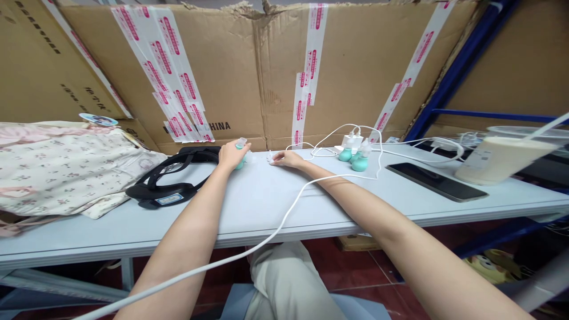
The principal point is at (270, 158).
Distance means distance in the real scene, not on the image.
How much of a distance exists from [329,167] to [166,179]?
49.2cm

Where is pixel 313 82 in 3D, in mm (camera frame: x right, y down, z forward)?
(131, -313, 428)

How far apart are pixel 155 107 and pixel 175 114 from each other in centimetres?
5.5

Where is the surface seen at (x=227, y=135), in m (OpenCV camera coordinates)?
(-0.163, -0.119, 0.526)

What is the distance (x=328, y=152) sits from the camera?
0.52 metres

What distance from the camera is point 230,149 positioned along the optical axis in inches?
13.67

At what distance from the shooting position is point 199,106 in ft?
1.45

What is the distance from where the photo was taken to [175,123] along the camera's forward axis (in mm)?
468

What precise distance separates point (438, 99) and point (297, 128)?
49.0 cm

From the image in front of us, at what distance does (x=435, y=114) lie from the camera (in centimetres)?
50.2

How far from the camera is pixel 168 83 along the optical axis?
1.292ft

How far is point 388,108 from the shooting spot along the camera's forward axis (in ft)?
1.64

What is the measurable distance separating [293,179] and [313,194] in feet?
0.27

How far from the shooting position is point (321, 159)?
18.69 inches

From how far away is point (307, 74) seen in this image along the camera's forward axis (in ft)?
1.34

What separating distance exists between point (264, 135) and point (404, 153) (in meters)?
0.51

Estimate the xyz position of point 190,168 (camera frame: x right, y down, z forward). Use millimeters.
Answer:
(-265, 39, 458)
